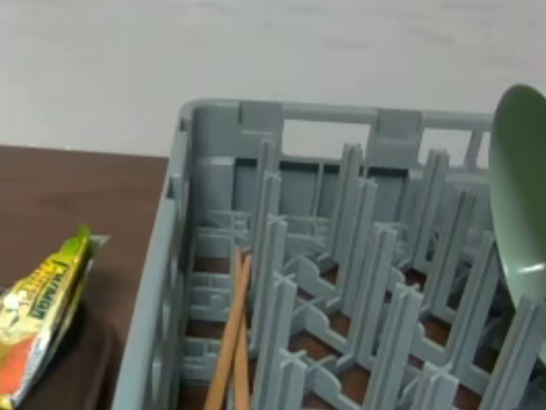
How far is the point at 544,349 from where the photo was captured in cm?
30.0

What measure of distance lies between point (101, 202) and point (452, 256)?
0.852ft

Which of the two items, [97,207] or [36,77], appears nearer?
[97,207]

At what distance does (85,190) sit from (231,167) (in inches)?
5.55

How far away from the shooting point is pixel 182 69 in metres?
0.578

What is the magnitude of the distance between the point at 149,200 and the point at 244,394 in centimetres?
24.5

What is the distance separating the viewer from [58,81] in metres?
0.578

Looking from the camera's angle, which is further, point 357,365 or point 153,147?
point 153,147

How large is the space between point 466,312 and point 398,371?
0.233ft

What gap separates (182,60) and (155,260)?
341 millimetres

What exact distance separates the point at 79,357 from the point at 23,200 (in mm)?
202

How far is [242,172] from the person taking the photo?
47.4 cm

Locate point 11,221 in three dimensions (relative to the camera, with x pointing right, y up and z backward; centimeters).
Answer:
(-19.6, -1.2, -47.8)

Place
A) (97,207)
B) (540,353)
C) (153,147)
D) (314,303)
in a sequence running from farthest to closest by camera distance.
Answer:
(153,147) > (97,207) > (314,303) > (540,353)

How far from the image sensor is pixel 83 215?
1.641ft

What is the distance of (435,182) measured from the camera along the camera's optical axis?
1.529ft

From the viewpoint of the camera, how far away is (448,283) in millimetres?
431

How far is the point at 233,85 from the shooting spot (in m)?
0.586

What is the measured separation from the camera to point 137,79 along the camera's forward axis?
0.581 meters

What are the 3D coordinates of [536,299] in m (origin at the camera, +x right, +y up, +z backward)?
(0.106, -0.039, -0.297)

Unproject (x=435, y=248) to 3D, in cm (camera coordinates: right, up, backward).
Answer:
(9.9, -2.8, -44.3)

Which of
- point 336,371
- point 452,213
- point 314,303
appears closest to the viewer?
point 336,371

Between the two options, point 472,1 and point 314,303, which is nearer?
point 314,303
